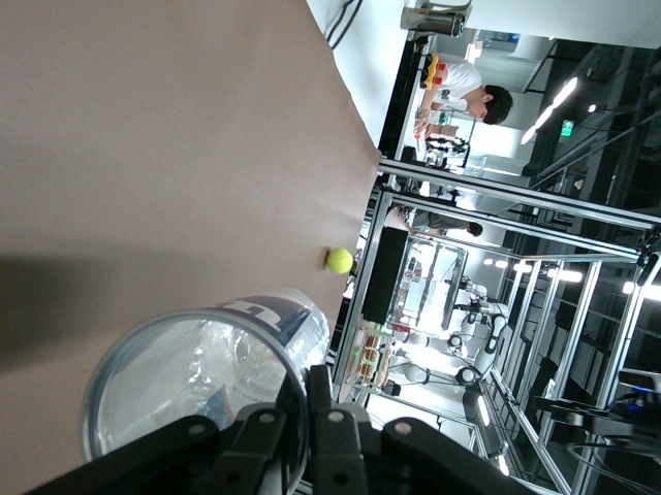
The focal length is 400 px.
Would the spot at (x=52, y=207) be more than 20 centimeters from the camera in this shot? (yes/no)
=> Yes
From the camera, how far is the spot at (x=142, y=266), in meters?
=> 0.366 meters
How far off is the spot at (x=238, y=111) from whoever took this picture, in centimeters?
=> 45.6 centimeters
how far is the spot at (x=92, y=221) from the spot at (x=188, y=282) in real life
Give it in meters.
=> 0.160 meters
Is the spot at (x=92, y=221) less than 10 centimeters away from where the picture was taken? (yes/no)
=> No
